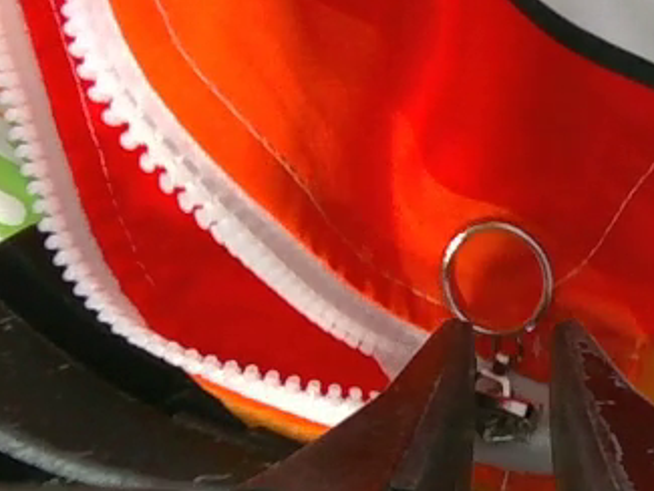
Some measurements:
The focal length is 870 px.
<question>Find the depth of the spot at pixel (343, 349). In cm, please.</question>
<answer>15.6</answer>
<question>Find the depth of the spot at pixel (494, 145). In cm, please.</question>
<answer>14.0</answer>
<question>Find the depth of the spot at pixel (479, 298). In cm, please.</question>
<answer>14.7</answer>
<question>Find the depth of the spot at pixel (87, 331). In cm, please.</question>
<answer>16.4</answer>
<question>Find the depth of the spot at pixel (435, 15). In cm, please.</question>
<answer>13.8</answer>
